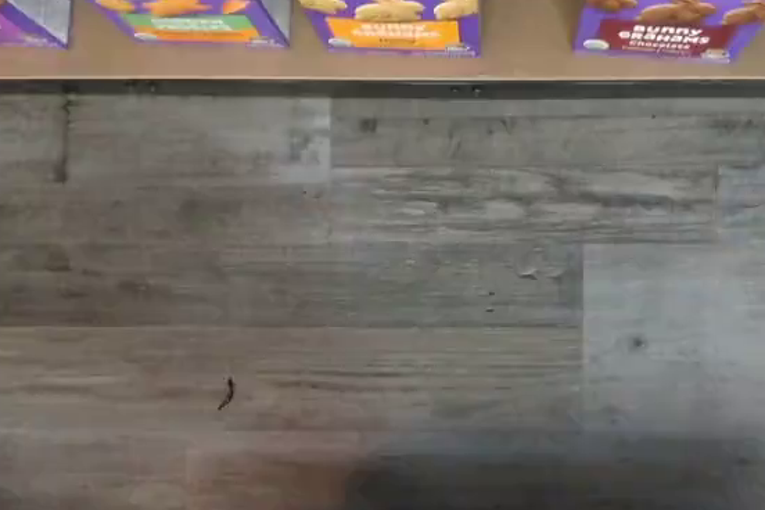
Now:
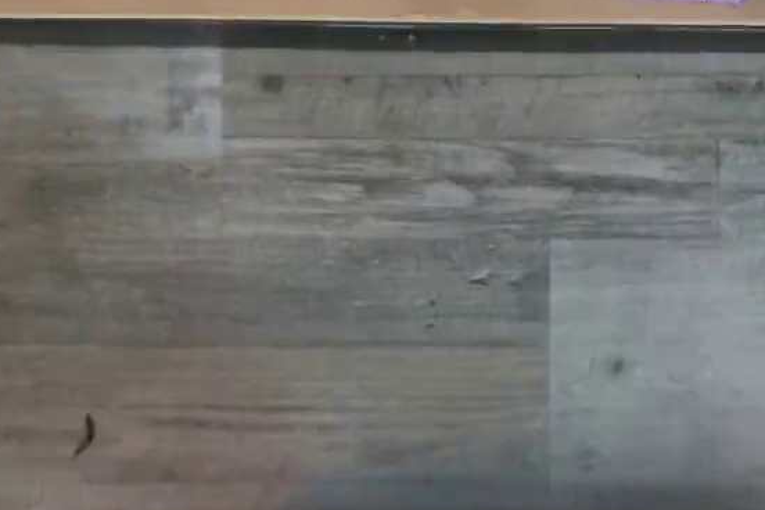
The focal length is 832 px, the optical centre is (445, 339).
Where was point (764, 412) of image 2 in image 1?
[753, 379]
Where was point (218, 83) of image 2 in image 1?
[327, 125]
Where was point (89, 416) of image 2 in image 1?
[230, 379]
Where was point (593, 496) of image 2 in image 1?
[617, 444]
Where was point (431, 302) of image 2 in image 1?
[490, 293]
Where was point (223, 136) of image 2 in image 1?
[331, 166]
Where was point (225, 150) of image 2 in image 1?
[332, 176]
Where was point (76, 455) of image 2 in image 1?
[220, 409]
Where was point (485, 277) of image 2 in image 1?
[533, 273]
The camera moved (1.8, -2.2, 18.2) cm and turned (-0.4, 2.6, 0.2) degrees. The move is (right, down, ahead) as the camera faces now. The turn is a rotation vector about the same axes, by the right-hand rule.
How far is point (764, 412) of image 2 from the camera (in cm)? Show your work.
In image 1: (753, 379)
Lens distortion: small
Without the rotation = (753, 379) rotated by (0.4, -2.6, -0.2) degrees = (711, 372)
Shift in x = 711 - 764 = -53 px
Pixels from centre = 711 - 445 = 266 px
Depth = (focal length * move right - pixels from centre * move ahead) / shift = (832 * 1.8 - 266 * 18.2) / (-53) = (1497.6 - 4841.2) / (-53) = -3343.6 / (-53) = 63.1 cm
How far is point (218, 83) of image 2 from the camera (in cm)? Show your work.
In image 1: (327, 125)
Lens distortion: small
Without the rotation = (327, 125) rotated by (0.4, -2.6, -0.2) degrees = (287, 118)
Shift in x = 287 - 218 = 69 px
Pixels from centre = 287 - 445 = -158 px
Depth = (focal length * move right - pixels from centre * move ahead) / shift = (832 * 1.8 - (-158) * 18.2) / 69 = (1497.6 - (-2875.6)) / 69 = 4373.2 / 69 = 63.4 cm
